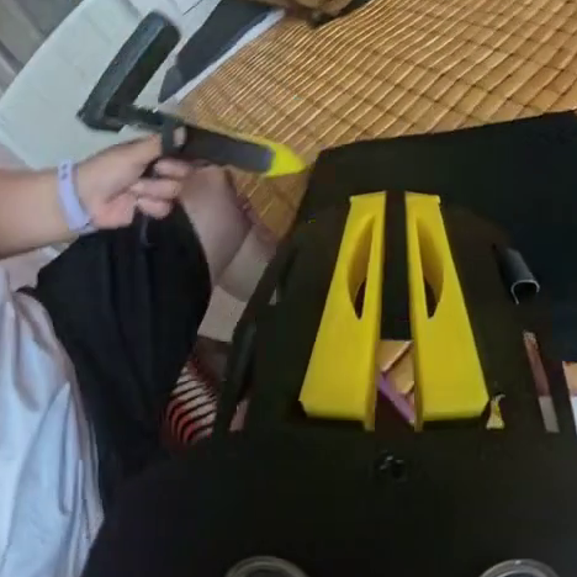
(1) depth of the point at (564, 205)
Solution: 21.6cm
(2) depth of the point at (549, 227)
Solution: 22.0cm
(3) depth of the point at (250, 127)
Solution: 54.8cm
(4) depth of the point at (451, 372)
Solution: 6.4cm
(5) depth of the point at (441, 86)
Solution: 34.5cm
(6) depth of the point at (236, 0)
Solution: 73.2cm
